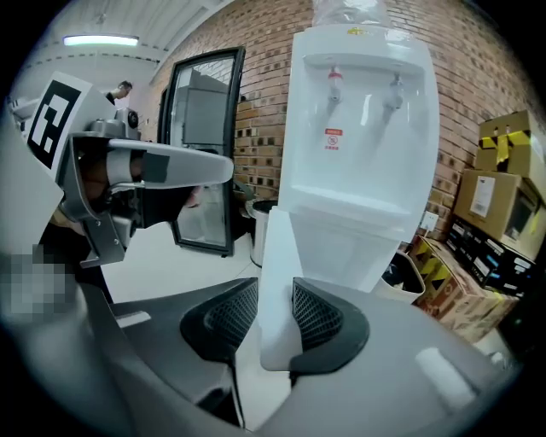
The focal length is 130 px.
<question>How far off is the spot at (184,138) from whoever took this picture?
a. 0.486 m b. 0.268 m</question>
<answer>a. 0.486 m</answer>
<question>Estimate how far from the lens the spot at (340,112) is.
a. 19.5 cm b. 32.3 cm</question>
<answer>a. 19.5 cm</answer>
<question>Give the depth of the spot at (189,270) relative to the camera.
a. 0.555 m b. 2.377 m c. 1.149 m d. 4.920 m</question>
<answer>a. 0.555 m</answer>
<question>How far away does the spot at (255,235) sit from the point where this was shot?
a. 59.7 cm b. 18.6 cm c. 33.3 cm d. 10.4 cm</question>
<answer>a. 59.7 cm</answer>
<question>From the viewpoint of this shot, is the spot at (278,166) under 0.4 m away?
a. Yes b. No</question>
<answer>b. No</answer>
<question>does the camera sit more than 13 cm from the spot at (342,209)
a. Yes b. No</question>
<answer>a. Yes</answer>
